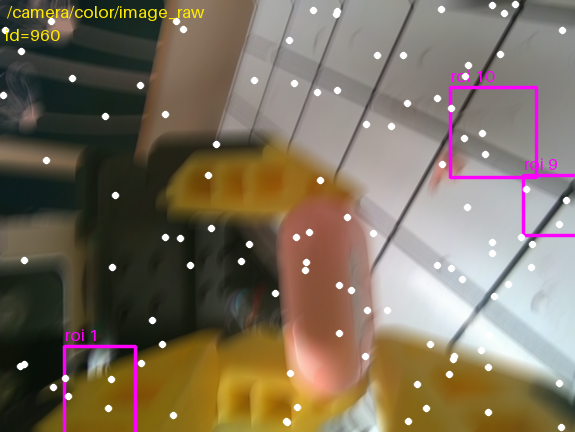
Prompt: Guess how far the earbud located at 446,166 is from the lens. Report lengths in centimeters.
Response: 29.2 centimetres

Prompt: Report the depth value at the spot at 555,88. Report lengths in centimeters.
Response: 24.3 centimetres

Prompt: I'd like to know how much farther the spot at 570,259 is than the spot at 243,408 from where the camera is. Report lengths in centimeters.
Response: 11.4 centimetres

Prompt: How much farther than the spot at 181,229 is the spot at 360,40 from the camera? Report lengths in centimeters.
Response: 23.2 centimetres

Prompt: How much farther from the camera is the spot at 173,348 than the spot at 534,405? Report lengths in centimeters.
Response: 2.5 centimetres

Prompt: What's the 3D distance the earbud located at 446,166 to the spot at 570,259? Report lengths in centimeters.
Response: 10.8 centimetres

